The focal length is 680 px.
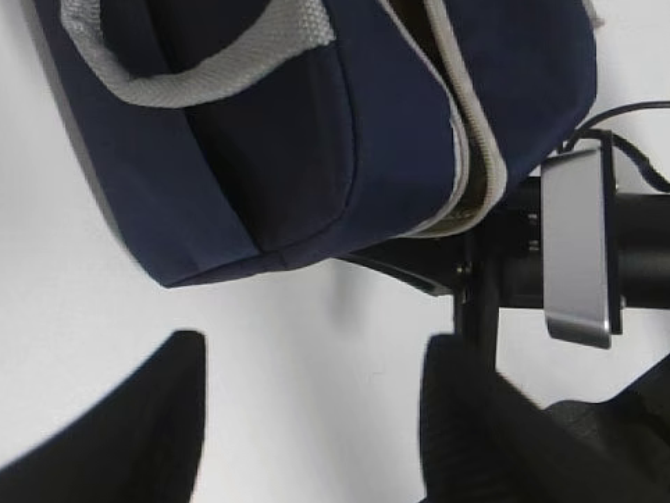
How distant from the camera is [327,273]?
426 millimetres

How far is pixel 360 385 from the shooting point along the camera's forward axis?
1.407ft

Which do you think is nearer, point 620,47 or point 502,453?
point 502,453

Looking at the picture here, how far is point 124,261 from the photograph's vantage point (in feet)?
1.216

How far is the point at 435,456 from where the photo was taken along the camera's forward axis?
111 mm

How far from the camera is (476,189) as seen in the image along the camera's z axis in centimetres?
23.2

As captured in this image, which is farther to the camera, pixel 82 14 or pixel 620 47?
pixel 620 47

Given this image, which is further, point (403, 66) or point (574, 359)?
point (574, 359)

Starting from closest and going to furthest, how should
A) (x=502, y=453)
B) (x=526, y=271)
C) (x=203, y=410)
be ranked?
(x=502, y=453) → (x=203, y=410) → (x=526, y=271)

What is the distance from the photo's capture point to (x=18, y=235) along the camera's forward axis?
34.8 centimetres

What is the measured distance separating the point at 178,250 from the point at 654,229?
198 millimetres

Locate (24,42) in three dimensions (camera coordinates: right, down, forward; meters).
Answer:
(-0.166, -0.112, 0.357)

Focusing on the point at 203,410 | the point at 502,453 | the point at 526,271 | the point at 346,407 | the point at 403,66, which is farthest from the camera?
the point at 346,407

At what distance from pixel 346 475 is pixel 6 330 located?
21.0cm

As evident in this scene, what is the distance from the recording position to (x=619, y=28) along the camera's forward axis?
0.563 meters

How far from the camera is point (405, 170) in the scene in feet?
0.668

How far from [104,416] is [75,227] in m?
0.298

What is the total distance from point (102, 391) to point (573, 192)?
0.830ft

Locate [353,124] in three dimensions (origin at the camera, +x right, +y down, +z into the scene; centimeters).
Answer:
(0.5, -3.6, 19.3)

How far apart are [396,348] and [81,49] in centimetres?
26.2

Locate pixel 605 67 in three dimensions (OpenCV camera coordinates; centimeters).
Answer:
(21.5, -14.7, 55.1)

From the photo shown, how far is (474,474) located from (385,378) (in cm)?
34.8

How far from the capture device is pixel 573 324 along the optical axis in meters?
0.246
